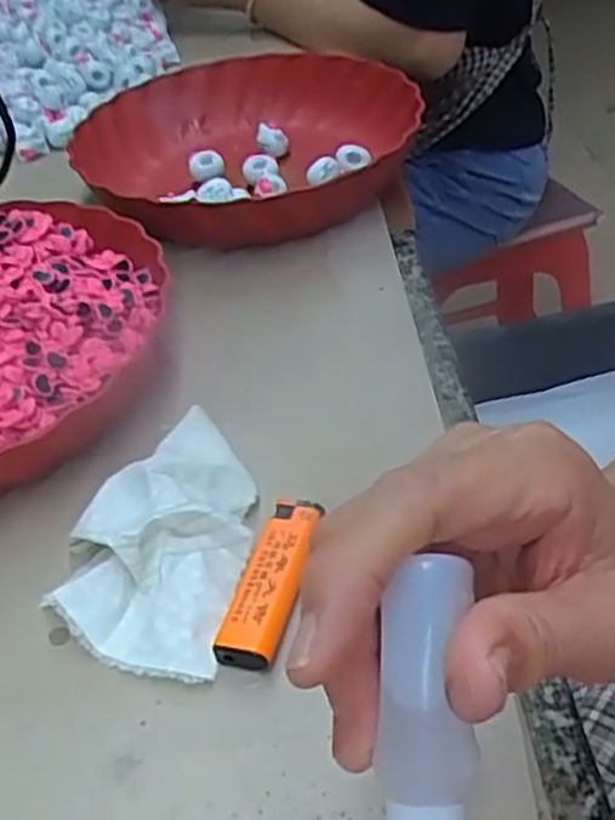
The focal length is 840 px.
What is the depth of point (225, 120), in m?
0.579
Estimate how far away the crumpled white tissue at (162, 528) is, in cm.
37.0
